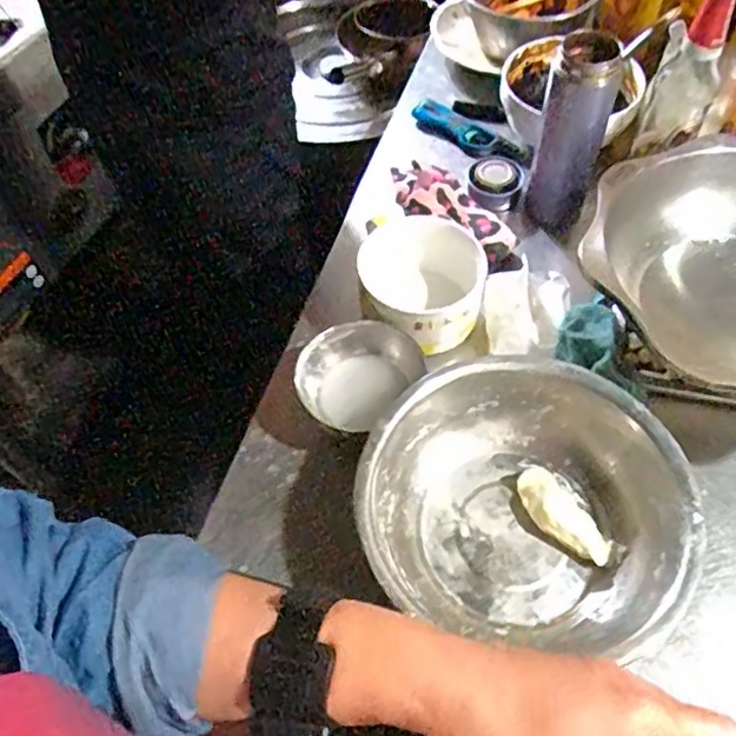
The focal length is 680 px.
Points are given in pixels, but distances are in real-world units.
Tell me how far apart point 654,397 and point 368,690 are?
516mm

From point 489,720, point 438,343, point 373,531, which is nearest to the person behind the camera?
point 489,720

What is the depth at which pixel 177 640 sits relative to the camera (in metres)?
0.316

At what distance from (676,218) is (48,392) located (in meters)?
1.332

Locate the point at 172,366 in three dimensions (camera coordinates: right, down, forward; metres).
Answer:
(-0.459, -0.002, 1.624)

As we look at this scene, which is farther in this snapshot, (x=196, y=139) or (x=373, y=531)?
(x=196, y=139)

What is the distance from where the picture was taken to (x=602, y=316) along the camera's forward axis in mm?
679

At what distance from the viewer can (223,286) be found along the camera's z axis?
157.2 centimetres

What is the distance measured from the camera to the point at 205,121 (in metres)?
1.308

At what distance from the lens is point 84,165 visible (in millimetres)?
1279

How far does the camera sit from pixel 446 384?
0.623 meters

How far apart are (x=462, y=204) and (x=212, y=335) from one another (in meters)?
0.953

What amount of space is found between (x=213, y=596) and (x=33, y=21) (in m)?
1.096

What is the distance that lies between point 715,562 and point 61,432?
1424 millimetres

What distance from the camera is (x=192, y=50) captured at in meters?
1.178

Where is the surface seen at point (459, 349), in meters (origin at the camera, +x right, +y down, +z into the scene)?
(0.100, -0.020, 0.740)

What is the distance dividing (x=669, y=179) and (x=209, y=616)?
0.637m

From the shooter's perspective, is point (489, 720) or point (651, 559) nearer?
point (489, 720)

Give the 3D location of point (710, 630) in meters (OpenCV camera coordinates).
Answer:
(0.291, 0.223, 0.568)

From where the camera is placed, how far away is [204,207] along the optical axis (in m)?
1.425

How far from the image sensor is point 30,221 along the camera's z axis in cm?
126.4

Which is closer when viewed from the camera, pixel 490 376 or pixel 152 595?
pixel 152 595

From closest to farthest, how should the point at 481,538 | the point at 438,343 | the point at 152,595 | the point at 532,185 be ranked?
1. the point at 152,595
2. the point at 481,538
3. the point at 438,343
4. the point at 532,185
